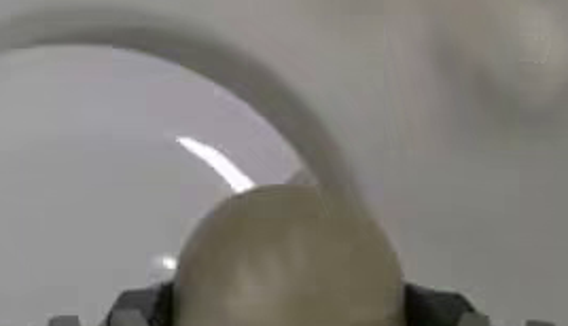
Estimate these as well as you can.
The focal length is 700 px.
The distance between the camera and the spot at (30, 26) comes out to 0.393 m.
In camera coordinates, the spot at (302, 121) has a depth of 0.428 m.
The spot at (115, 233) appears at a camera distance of 0.413 m.
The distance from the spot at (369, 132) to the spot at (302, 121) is 0.044 m.
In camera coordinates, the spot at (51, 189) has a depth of 0.403 m.
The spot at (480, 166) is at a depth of 0.451 m.
